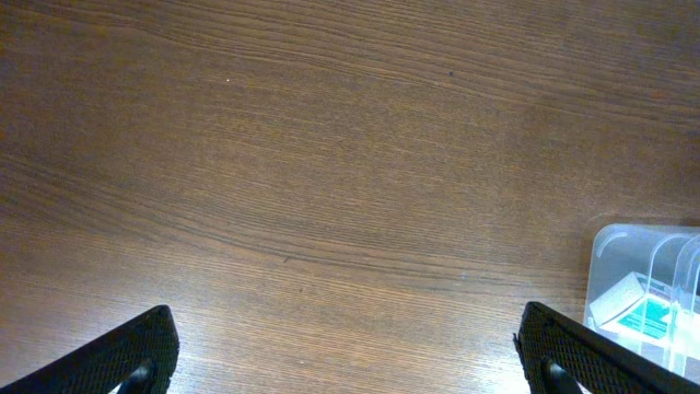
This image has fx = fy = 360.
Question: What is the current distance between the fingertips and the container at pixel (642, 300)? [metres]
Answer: 0.291m

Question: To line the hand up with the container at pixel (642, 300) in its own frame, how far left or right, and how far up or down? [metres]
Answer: 0.226m right / 0.119m down

